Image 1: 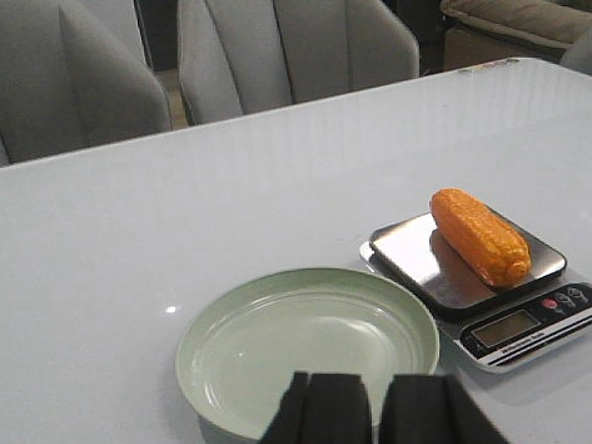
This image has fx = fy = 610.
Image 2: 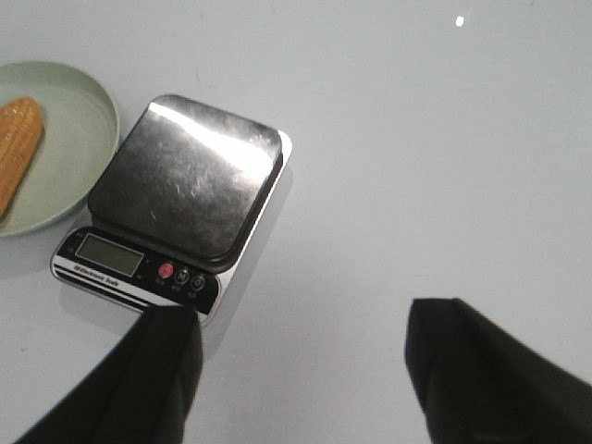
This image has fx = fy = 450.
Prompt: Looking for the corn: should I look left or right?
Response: left

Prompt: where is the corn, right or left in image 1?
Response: right

